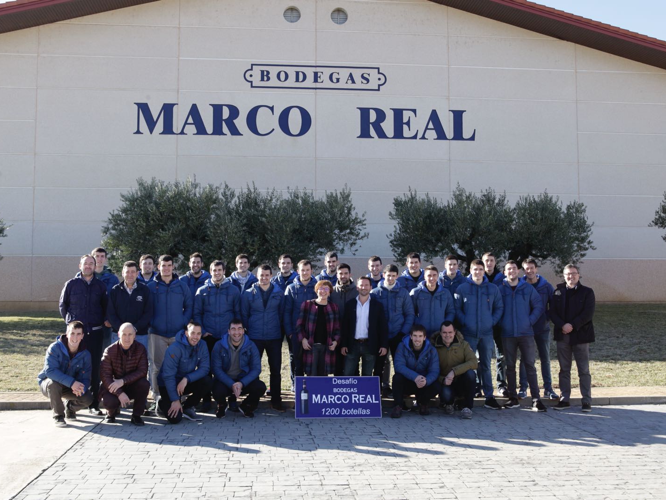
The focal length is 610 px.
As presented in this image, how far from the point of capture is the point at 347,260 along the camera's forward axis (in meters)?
19.7

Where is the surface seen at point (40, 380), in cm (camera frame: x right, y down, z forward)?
(-332, 148, 695)

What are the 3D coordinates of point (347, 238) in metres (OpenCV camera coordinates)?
(0.37, -0.31, 16.23)

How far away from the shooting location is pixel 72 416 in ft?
22.4

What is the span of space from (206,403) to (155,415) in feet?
1.96

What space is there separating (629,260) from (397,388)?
16.1m

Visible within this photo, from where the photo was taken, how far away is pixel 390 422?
6829mm

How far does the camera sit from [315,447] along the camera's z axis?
226 inches

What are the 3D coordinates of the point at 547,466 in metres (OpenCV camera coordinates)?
(1.79, 1.80, 5.11)

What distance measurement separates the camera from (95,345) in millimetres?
7426

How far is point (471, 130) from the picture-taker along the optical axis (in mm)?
19927

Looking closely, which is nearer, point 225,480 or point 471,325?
point 225,480

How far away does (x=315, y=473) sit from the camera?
490 cm

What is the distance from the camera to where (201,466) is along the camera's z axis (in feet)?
16.7

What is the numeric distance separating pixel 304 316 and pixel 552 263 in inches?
459

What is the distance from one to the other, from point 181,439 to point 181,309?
207 cm

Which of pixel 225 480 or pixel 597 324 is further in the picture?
pixel 597 324

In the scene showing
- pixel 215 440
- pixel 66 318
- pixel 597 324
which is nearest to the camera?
pixel 215 440

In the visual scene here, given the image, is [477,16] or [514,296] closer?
[514,296]

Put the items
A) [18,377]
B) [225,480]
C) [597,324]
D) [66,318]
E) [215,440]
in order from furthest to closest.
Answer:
[597,324] > [18,377] > [66,318] > [215,440] > [225,480]

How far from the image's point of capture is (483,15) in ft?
67.0

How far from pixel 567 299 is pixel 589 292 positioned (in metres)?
0.28

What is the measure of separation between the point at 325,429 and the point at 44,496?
2923 mm
